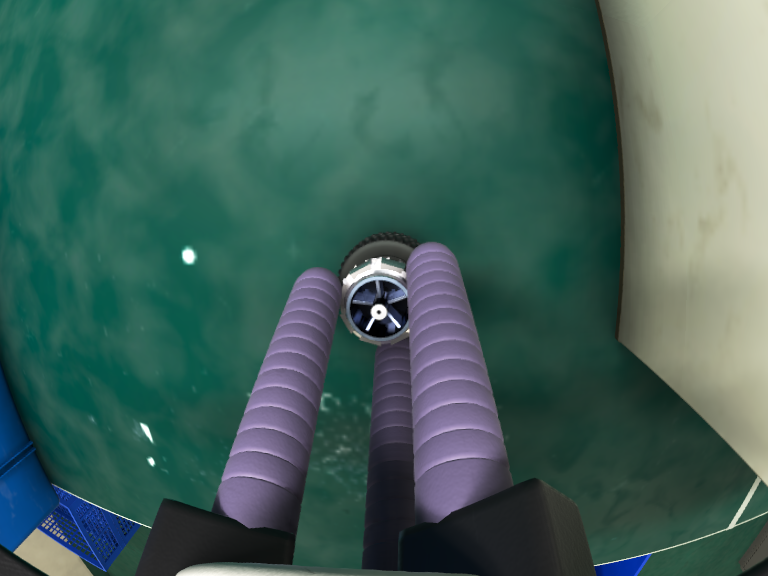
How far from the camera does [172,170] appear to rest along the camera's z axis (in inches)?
6.75

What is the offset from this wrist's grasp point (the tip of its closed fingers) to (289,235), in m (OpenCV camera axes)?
(-0.044, -0.027, 0.034)

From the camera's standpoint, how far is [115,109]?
0.541ft

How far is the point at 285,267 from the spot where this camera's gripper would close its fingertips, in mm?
61

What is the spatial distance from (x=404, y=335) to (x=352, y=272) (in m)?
0.03

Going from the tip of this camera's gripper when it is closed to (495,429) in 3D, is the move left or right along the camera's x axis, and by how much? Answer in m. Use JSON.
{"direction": "right", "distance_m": 0.020}

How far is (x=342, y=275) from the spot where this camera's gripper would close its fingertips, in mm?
22

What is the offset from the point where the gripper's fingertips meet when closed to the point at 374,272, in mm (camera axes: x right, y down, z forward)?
(-3, -7, -15)

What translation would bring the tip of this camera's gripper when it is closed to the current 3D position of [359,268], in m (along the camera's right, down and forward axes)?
(-0.008, -0.009, -0.012)

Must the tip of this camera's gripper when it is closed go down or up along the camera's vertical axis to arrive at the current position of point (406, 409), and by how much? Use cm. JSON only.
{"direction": "down", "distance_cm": 3.5}

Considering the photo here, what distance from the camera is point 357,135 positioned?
0.16 meters

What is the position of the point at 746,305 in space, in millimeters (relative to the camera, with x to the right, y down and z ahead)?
(106, 5, 77)

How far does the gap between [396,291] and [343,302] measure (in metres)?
0.02

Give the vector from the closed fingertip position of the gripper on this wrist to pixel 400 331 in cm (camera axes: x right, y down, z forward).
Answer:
(0.6, 1.2, -1.3)

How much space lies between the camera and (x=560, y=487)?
19.9 centimetres

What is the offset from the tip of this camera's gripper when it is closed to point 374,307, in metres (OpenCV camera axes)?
(-0.003, 0.004, -0.018)

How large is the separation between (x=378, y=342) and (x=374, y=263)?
2.8 cm

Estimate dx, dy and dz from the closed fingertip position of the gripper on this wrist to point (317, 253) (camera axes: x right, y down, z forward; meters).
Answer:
(-0.030, -0.018, 0.035)

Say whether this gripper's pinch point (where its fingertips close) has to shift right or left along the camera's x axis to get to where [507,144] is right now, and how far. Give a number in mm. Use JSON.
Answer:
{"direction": "right", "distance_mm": 54}

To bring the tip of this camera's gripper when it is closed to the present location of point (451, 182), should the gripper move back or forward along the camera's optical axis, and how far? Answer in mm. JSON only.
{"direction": "forward", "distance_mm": 21}
